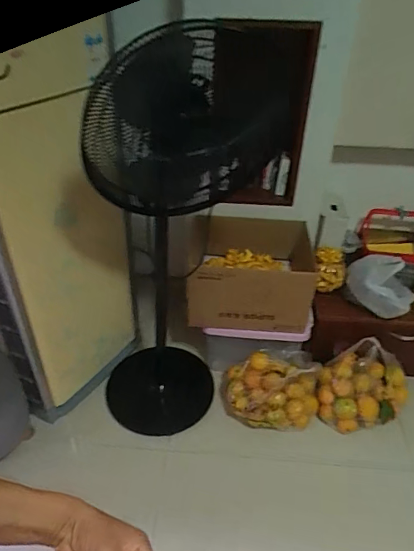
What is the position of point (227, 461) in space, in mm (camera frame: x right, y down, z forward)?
(69, 618, 1447)

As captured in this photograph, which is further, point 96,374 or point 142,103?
point 96,374

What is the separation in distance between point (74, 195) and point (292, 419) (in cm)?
97.5

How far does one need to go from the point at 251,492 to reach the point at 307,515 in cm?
18.2

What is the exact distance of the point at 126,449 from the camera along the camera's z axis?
1463 mm

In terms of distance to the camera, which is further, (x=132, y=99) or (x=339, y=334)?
(x=339, y=334)

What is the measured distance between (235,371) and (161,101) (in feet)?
3.065

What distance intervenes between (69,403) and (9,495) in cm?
112.9

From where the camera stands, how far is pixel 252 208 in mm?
1586

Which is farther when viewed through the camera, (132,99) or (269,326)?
(269,326)

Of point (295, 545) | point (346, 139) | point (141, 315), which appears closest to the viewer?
point (295, 545)

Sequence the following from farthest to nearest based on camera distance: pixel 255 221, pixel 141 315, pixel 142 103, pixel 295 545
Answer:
pixel 141 315 → pixel 255 221 → pixel 295 545 → pixel 142 103

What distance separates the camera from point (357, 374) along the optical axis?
4.816ft

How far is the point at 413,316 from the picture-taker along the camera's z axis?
1530 mm

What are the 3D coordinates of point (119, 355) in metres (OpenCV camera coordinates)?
(-0.321, 0.294, 1.605)

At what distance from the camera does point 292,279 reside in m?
1.350

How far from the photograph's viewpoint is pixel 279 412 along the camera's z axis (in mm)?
1425

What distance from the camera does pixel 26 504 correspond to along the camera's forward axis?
0.424 meters

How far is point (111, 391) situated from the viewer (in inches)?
60.52

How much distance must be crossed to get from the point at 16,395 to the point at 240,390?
2.463 feet

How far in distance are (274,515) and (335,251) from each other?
0.893 meters

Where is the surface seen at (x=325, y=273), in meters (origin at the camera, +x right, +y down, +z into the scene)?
(0.424, -0.007, 1.558)

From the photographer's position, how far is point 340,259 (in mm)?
1540
